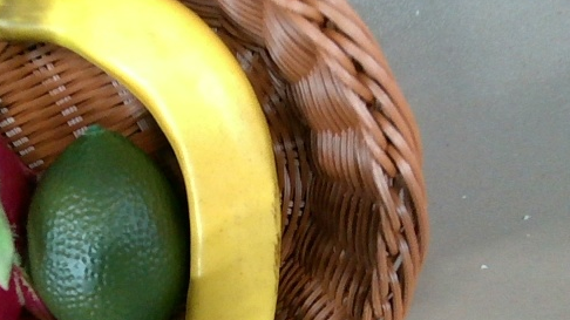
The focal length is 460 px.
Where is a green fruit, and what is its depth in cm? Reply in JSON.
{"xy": [106, 236], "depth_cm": 15.9}
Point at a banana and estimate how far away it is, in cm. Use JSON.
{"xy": [205, 186], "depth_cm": 16.1}
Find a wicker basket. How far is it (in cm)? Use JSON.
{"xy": [340, 115], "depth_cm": 15.1}
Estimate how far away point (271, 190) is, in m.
0.164
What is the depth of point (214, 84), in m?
0.155
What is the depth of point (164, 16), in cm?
15.2
